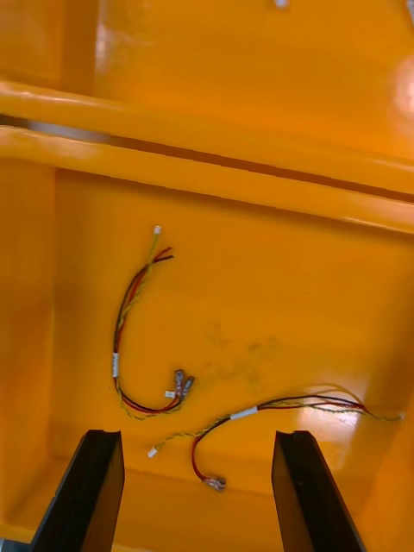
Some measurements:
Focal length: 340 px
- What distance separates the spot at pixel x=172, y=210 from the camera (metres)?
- 0.235 meters
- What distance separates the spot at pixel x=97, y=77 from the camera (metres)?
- 0.210 meters
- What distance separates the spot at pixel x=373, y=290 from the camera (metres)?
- 0.246 meters
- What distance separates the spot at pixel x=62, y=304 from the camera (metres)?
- 0.264 meters
